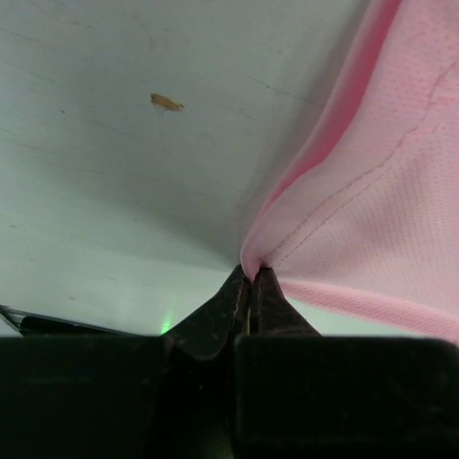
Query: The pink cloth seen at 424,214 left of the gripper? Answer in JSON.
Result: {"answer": false}
